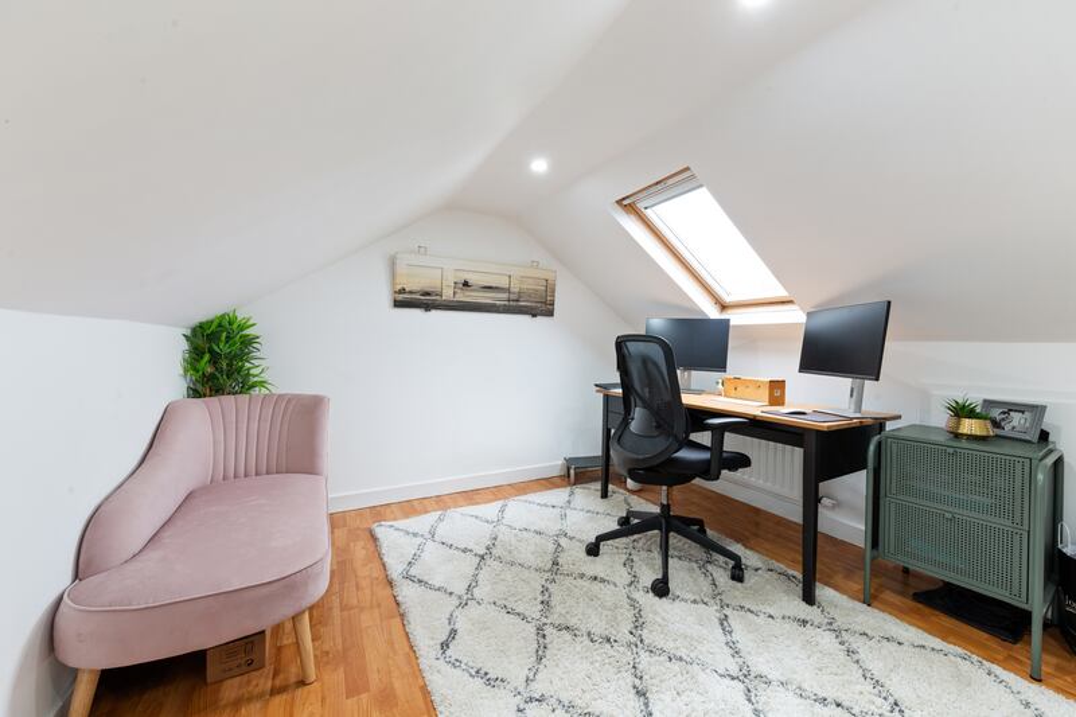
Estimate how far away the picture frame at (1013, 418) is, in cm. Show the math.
Endpoints: (980, 408), (1045, 416)
True size ≈ 27.4 cm
Size in pixels = √((1045 - 980)² + (416 - 408)²) = 65 px
Focal length ≈ 450 px
Depth = focal length · true size / size in pixels = 450 · 27.4 / 65 = 189.7 cm
